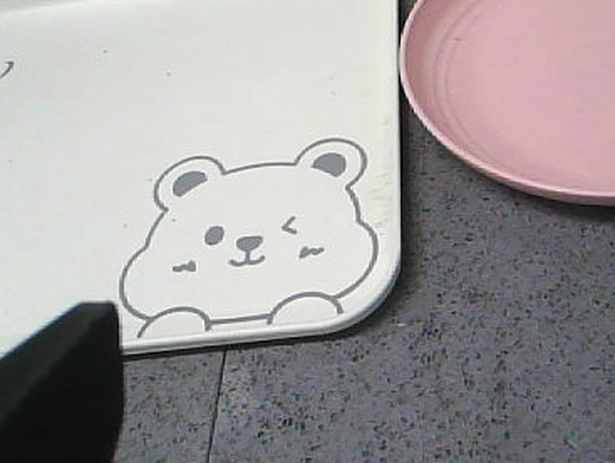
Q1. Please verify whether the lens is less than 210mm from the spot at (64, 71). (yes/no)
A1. No.

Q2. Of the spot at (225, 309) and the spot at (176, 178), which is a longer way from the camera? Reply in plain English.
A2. The spot at (176, 178) is farther.

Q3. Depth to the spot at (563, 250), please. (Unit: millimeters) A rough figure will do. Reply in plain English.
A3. Estimated at 339mm.

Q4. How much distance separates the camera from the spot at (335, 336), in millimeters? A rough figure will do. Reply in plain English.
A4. The spot at (335, 336) sits about 345mm away.

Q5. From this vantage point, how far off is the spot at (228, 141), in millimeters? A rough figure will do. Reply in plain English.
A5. The camera is 426mm from the spot at (228, 141).

